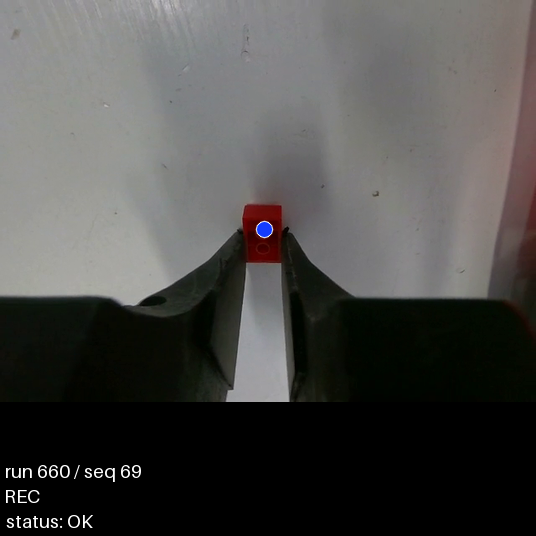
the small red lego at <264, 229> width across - 1.6 cm
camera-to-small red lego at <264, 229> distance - 13.7 cm
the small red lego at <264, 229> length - 2.6 cm
